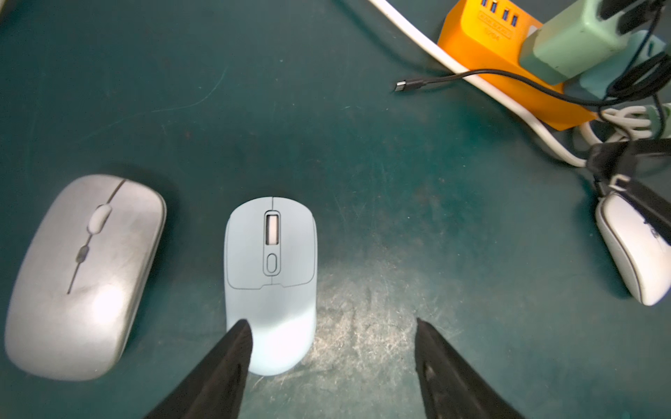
Only counting the approach direction, the orange power strip is forward of the fingertip plane by 16.7cm.
To face the wireless mouse at <271, 229> head-on, the hand should translate 3.8cm left and 0.9cm up.
The forward distance from the fingertips along the approach axis to the wireless mouse at <271, 229> is 6.2cm.
In the wrist camera view, aligning the jaws with the orange power strip takes a move of 12.7cm right and 12.1cm up.
